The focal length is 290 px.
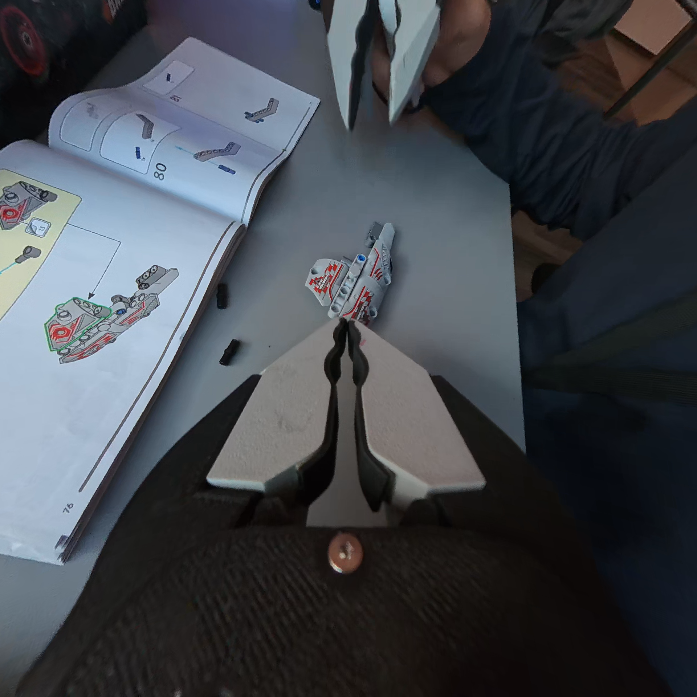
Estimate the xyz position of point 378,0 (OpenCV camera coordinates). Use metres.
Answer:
(0.021, -0.237, 0.199)

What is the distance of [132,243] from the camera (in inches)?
6.53

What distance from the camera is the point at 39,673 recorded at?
41mm

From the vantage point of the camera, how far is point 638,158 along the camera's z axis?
282 millimetres

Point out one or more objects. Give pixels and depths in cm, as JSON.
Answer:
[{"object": "open instruction booklet", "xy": [113, 264], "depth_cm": 16.1}, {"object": "grey table", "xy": [433, 211], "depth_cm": 28.0}, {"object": "grey Lego assembly", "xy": [350, 281], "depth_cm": 19.9}]

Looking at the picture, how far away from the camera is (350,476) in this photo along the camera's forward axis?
16.6 cm

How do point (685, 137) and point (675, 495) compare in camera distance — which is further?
point (685, 137)

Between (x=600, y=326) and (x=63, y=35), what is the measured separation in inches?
16.52

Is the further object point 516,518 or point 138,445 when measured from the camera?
point 138,445

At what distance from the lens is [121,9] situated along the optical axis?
0.747 feet

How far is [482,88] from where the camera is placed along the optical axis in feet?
0.915

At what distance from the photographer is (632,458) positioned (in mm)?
178

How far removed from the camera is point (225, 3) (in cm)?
30.7

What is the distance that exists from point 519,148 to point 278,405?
37.8cm

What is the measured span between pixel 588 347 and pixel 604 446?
0.071m

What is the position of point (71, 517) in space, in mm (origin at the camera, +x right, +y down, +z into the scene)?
(-112, 69, 118)

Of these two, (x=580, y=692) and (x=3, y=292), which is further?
(x=3, y=292)

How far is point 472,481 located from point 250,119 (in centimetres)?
31.4
